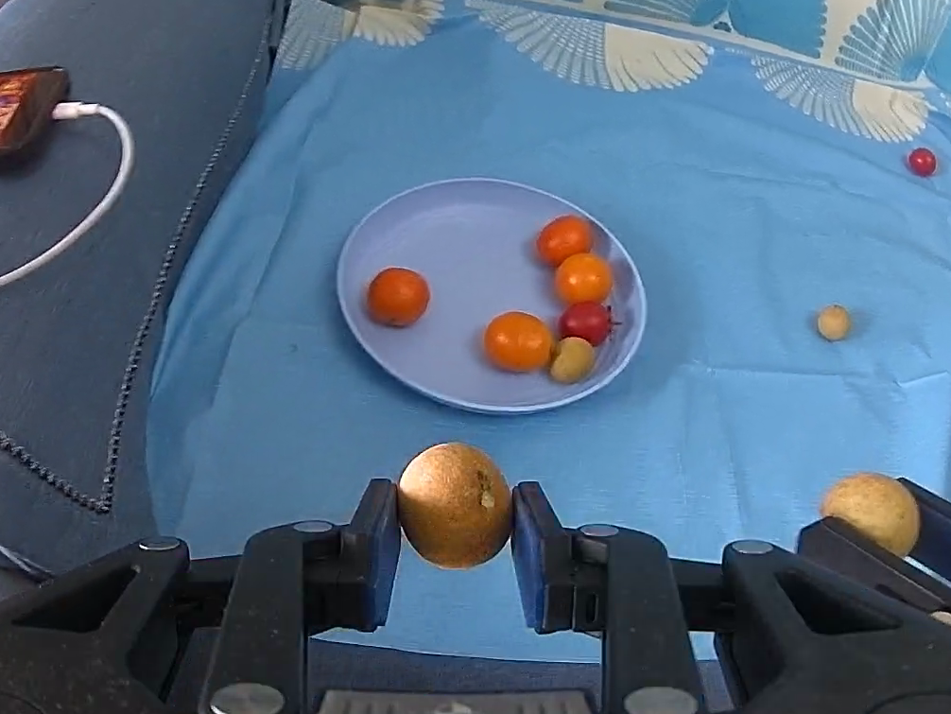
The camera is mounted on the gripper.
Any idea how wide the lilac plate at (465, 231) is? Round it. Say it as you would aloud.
nineteen centimetres
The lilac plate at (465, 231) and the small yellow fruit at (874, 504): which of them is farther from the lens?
the lilac plate
